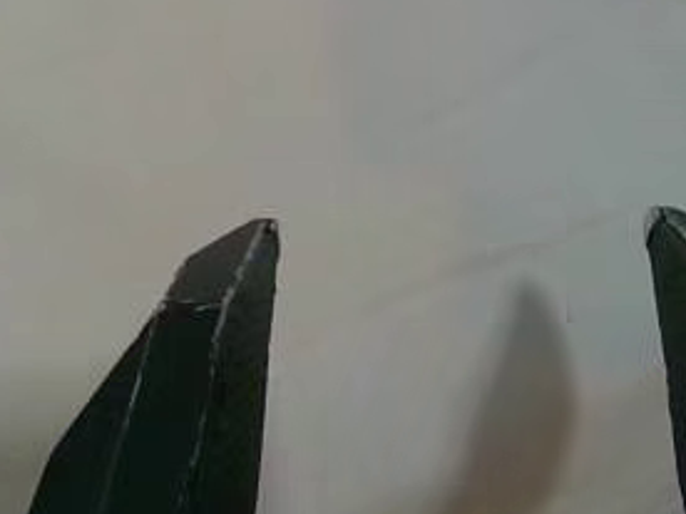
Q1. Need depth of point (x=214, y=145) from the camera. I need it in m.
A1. 0.158

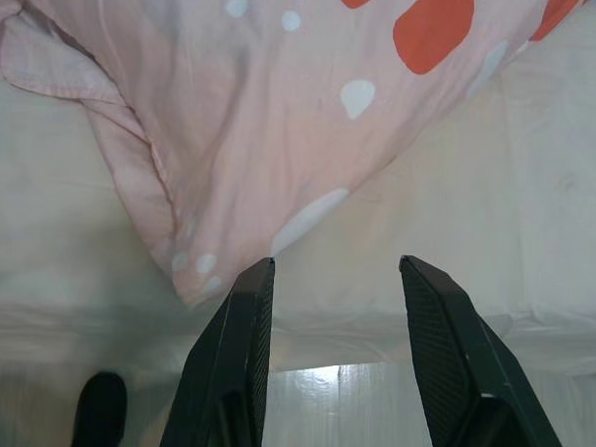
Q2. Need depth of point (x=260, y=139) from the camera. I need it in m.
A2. 0.242

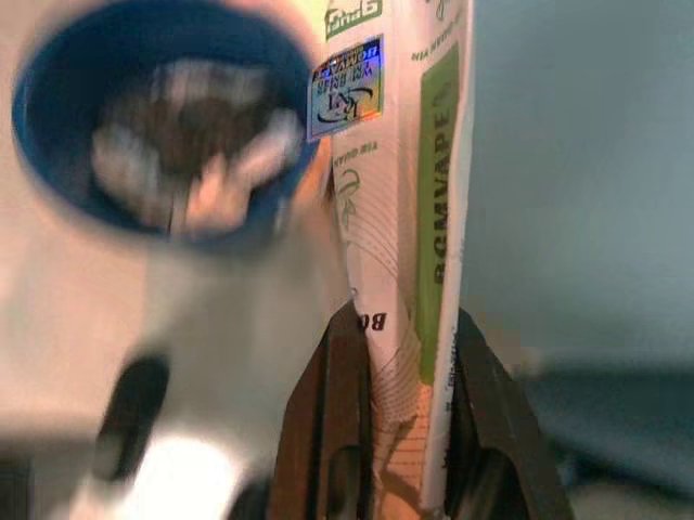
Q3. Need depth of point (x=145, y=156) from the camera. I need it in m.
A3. 0.530

